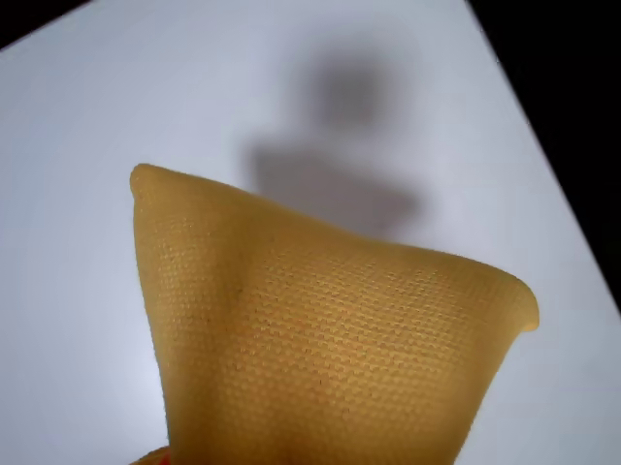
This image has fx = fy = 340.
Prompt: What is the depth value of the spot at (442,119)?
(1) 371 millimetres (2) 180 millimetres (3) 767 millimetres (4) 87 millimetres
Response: 2

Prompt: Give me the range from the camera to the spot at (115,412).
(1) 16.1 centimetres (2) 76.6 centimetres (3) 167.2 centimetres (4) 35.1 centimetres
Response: 1

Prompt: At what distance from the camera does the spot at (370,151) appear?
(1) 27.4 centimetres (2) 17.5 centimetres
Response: 2

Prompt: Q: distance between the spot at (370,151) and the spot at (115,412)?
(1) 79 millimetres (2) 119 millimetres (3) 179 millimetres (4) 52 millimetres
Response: 3

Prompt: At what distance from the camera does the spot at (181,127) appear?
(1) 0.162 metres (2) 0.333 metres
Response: 1

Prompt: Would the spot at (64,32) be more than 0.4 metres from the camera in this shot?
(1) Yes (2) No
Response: 2

